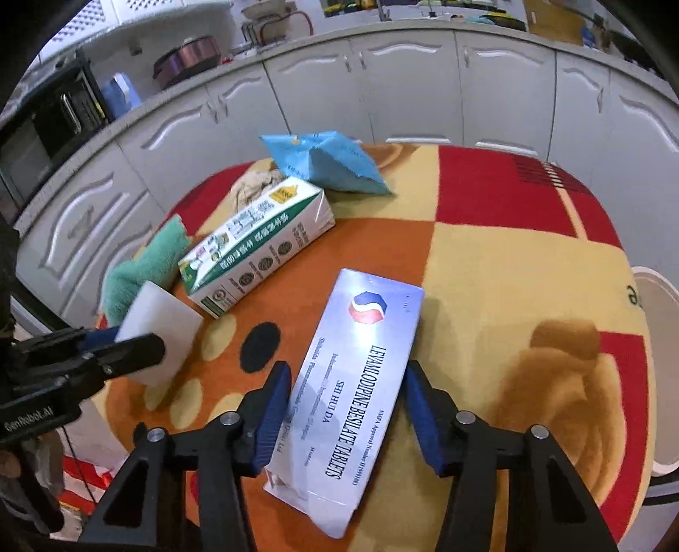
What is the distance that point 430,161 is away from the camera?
0.767ft

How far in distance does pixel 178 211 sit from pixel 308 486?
0.404 meters

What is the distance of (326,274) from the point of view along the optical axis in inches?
7.05

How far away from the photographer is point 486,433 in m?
0.063

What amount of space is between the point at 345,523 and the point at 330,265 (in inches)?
6.17

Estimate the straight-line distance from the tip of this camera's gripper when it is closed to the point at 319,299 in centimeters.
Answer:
5.6

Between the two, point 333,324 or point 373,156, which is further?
point 373,156

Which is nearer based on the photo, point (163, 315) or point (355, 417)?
point (355, 417)

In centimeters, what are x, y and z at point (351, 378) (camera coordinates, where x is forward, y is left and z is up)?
(10.9, -0.4, -3.3)

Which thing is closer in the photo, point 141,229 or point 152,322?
point 152,322

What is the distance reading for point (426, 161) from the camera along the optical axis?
23.5 centimetres

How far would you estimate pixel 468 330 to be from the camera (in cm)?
13.2

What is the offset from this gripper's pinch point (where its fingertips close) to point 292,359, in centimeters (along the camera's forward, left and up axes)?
(2.0, 3.0, 0.3)

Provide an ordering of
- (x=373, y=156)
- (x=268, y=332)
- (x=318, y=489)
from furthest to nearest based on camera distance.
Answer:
(x=373, y=156) > (x=268, y=332) > (x=318, y=489)

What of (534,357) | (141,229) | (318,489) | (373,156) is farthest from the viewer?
(141,229)

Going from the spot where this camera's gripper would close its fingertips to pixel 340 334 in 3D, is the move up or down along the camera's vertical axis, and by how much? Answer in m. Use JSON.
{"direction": "up", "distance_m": 0.021}

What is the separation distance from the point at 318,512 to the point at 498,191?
0.261 meters

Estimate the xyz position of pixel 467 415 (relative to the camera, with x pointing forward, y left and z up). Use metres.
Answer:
(0.073, -0.041, -0.037)

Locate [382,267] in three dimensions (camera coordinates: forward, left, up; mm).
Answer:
(170, -27, 22)

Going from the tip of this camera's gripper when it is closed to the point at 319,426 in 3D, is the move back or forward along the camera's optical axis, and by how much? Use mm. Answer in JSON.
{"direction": "back", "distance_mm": 28}

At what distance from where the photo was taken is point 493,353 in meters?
0.120

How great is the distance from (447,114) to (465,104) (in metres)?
0.106

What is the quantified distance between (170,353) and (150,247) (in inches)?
5.10

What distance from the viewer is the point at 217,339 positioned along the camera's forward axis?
0.171 m

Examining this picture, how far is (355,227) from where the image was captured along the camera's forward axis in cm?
19.9

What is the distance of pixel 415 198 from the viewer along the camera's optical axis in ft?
0.667

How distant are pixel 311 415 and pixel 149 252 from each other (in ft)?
0.696
